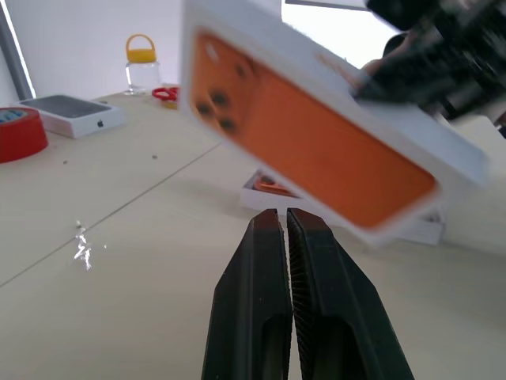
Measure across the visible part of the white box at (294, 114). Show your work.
Actual span ≈ 16.5 cm
Opposite edges: (183, 43), (439, 206)
Span in pixels = √((439 − 183)² + (206 − 43)²) = 303 px
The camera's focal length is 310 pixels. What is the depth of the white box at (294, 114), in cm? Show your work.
Depth = focal length × actual span ÷ span in pixels = 310 × 16.5 ÷ 303 = 16.9 cm
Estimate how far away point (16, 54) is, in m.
0.744
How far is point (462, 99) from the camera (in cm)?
18.1
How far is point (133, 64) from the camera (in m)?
0.689
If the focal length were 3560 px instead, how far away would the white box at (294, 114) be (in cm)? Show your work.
Depth = focal length × actual span ÷ span in pixels = 3560 × 16.5 ÷ 303 = 193.9 cm
